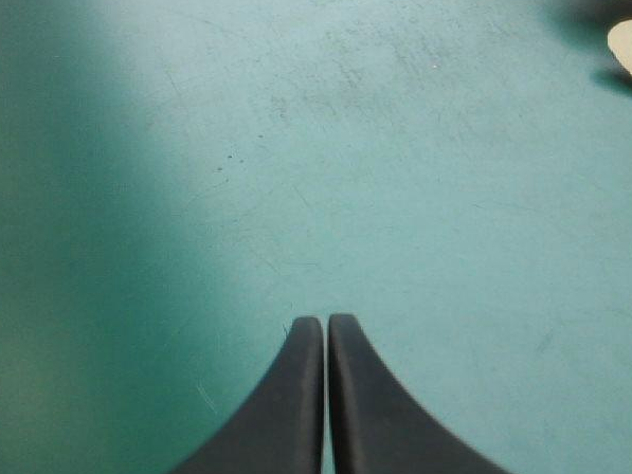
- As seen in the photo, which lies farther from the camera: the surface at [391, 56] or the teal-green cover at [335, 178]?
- the surface at [391, 56]
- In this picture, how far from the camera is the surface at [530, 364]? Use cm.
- about 28.5 centimeters
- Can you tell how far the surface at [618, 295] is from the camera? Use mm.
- about 304 millimeters
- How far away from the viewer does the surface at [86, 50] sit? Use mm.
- about 475 millimeters
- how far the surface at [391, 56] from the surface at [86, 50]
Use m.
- about 0.275 meters
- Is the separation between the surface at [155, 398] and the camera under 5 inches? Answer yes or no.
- no
